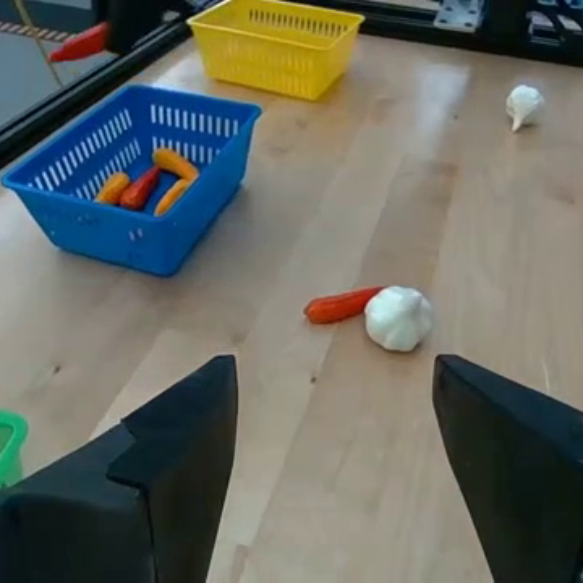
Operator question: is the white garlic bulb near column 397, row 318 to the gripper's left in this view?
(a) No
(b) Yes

a

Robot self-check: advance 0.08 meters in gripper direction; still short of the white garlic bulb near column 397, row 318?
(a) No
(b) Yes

b

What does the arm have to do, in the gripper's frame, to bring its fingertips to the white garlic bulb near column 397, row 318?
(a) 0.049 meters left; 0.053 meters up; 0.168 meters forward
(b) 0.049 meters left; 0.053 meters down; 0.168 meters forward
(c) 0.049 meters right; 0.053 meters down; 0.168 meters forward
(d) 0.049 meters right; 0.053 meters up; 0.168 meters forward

c

